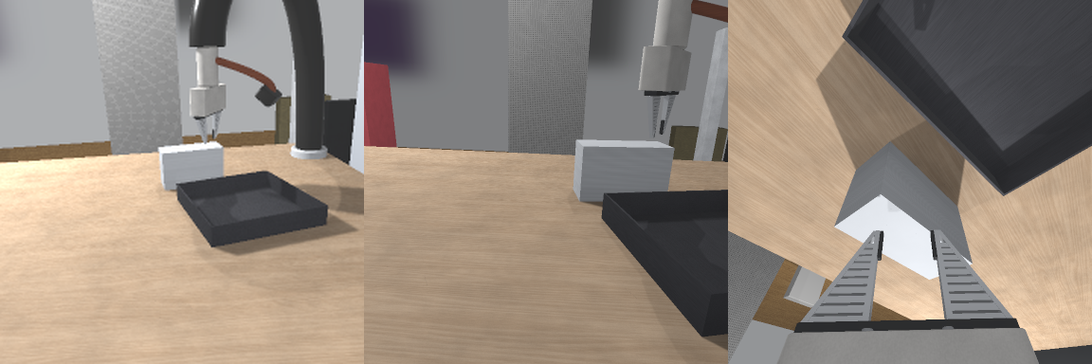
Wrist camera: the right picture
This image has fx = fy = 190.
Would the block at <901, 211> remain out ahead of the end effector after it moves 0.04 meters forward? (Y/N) N
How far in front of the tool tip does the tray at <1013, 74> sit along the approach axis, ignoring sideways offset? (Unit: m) Still 0.091 meters.
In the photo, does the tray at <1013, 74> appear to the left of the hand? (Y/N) N
